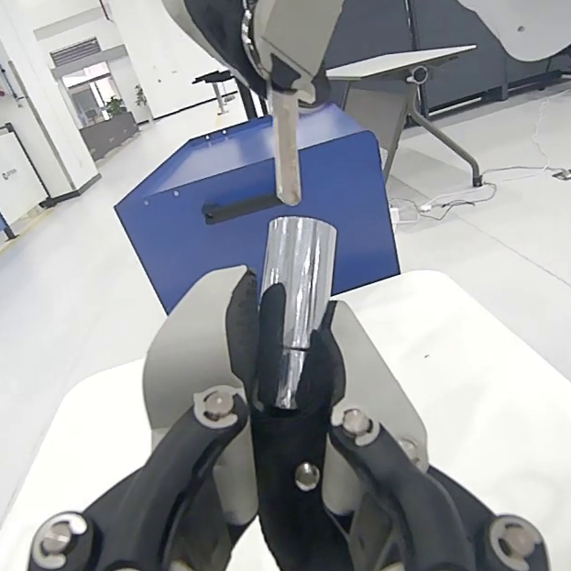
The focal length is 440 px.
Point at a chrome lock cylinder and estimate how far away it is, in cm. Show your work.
Position in the image: (293, 306)
Edges: (282, 406), (305, 216)
Size in the image = √((305 − 282)² + (406 − 216)²) = 191 px
True size ≈ 4.9 cm
Depth = focal length × true size / size in the image = 440 × 4.9 / 191 = 11.3 cm
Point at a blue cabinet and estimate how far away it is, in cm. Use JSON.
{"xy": [256, 197], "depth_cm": 64.4}
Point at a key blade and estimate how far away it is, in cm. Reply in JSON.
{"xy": [286, 152], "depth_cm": 13.7}
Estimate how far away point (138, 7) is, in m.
6.308
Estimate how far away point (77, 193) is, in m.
6.033
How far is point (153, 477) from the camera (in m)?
0.074
